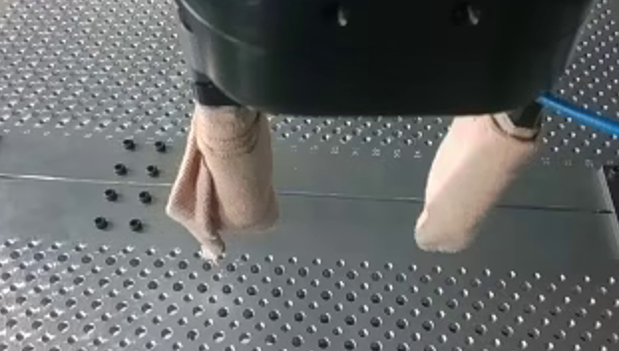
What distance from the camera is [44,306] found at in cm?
49.0

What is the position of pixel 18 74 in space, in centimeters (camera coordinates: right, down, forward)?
(-31.4, -10.9, 66.2)

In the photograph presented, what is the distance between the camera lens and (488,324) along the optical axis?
0.479 m

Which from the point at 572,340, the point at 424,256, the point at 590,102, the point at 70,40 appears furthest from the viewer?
the point at 70,40

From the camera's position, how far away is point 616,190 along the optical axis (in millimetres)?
558

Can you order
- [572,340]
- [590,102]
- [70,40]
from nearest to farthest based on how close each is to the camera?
[572,340] < [590,102] < [70,40]

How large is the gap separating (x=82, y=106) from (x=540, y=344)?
48.8 cm

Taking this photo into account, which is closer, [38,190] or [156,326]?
[156,326]

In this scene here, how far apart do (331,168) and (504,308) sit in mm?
200

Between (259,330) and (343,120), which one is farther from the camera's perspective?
(343,120)

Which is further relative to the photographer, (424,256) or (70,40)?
(70,40)

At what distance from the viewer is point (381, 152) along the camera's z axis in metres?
0.592

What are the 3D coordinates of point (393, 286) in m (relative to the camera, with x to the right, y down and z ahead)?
(0.069, 0.092, 0.501)

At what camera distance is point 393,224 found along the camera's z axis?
1.769 ft

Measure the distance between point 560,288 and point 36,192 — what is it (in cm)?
46.9

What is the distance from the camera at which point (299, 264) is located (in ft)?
1.687

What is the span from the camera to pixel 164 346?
469mm

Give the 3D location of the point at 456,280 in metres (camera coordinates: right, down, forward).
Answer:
(0.123, 0.087, 0.504)

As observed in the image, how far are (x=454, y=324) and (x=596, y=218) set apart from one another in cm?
17.5

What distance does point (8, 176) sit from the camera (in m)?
0.574

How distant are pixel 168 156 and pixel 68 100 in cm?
13.7

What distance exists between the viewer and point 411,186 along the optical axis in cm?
56.6

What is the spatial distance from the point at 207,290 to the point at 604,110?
44.1 cm
